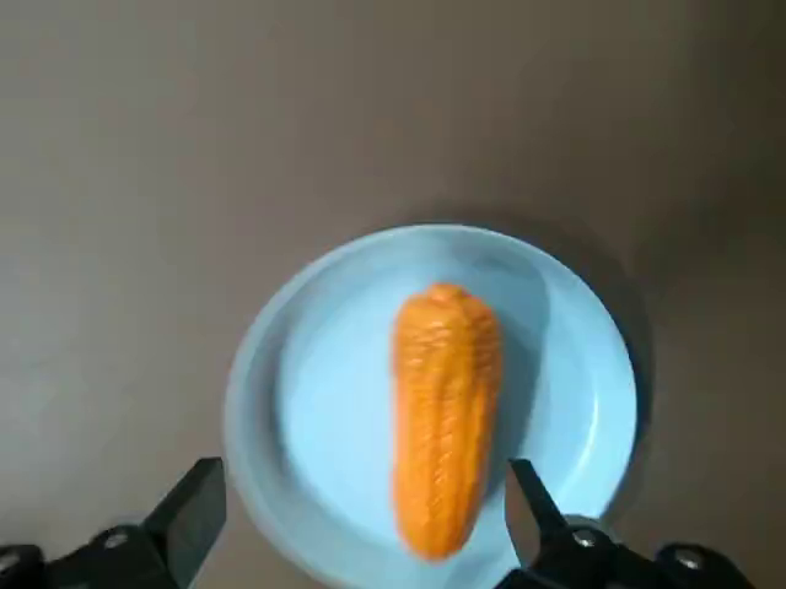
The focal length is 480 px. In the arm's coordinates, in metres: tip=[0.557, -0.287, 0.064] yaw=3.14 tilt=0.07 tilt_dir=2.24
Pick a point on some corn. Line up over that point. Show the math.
Corn: at (445, 417)
Going straight down, the gripper lands at: (370, 391)
Error right in the picture ≈ 0.029 m
Error up in the picture ≈ 0.005 m (measured parallel to the ground, though from here the point appears below the landing spot)
Picture right, in the arm's axes = (cos(yaw), sin(yaw)) = (cos(3.14), sin(3.14)) = (-1.000, 0.002)
Picture up, in the arm's axes = (-sin(yaw), cos(yaw)) = (-0.002, -1.000)
Move = error right × picture right + error up × picture up = 0.029 × (-1.000, 0.002) + 0.005 × (-0.002, -1.000) = (-0.029, -0.005) m
Target = tip + move = (0.557, -0.287) + (-0.029, -0.005) = (0.528, -0.292) m
Distance to move = √((-0.029)² + (-0.005)²) = 0.029 m
Lined up to begin with (within 0.02 m)? 0.029 ≥ 0.02, so no
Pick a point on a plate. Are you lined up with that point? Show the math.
Plate: at (577, 381)
Going straight down, the gripper lands at: (370, 391)
Error right in the picture ≈ 0.096 m
Error up in the picture ≈ 0.004 m
Picture right, in the arm's axes = (cos(yaw), sin(yaw)) = (cos(3.14), sin(3.14)) = (-1.000, 0.002)
Picture up, in the arm's axes = (-sin(yaw), cos(yaw)) = (-0.002, -1.000)
Move = error right × picture right + error up × picture up = 0.096 × (-1.000, 0.002) + 0.004 × (-0.002, -1.000) = (-0.096, -0.004) m
Target = tip + move = (0.557, -0.287) + (-0.096, -0.004) = (0.461, -0.291) m
Distance to move = √((-0.096)² + (-0.004)²) = 0.096 m
Lined up (within 0.02 m)? 0.096 ≥ 0.02, so no
